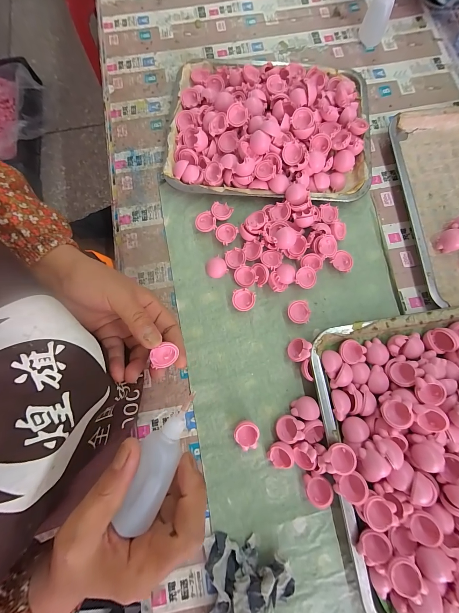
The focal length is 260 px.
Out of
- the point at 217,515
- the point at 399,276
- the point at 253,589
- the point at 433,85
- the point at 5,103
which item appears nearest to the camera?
the point at 253,589

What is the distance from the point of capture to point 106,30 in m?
0.452

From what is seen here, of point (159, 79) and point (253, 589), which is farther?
point (159, 79)

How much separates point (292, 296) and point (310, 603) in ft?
1.104

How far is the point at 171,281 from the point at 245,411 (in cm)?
19.7

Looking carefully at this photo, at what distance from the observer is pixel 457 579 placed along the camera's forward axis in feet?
0.868

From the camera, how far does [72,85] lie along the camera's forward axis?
1.396 m

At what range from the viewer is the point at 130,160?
40.1 centimetres

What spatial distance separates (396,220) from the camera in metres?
0.364

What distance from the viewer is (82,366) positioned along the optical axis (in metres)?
0.248

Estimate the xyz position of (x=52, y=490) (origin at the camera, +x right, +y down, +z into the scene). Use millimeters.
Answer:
(-143, 148, 230)

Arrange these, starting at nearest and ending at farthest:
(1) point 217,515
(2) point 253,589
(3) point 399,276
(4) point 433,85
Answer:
(2) point 253,589, (1) point 217,515, (3) point 399,276, (4) point 433,85

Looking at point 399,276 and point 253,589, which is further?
point 399,276

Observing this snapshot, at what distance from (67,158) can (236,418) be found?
153.1 centimetres

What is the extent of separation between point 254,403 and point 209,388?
60 mm

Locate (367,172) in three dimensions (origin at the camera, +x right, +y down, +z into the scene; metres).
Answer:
(0.201, -0.194, 0.355)

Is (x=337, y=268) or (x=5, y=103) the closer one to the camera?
(x=337, y=268)

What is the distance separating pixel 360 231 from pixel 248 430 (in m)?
0.310

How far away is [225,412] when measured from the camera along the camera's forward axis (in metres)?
0.335

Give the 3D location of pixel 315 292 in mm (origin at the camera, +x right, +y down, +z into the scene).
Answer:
(120, -21, 353)

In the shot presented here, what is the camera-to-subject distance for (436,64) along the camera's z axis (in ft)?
1.317

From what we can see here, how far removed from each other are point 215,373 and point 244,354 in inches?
1.73

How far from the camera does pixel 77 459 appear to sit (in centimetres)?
26.4
